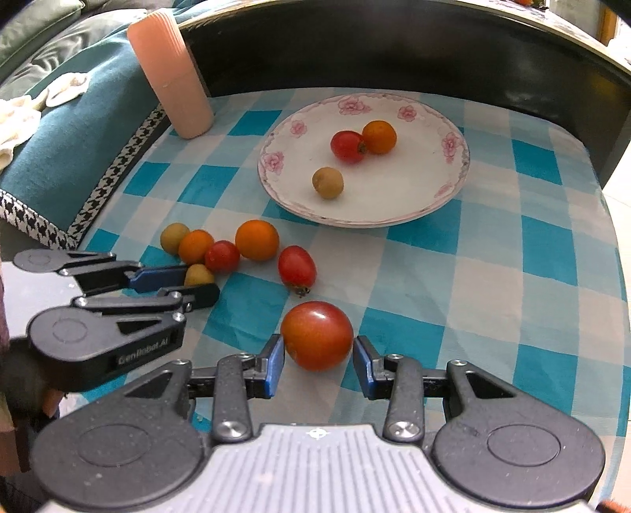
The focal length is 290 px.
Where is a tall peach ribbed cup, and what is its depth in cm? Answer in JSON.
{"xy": [172, 75], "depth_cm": 25.3}
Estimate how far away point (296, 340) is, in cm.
13.5
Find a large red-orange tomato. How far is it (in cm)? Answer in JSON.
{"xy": [318, 336], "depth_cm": 13.3}
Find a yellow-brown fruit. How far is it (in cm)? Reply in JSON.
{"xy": [198, 274], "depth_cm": 20.8}
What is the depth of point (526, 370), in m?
0.152
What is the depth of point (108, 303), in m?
0.128
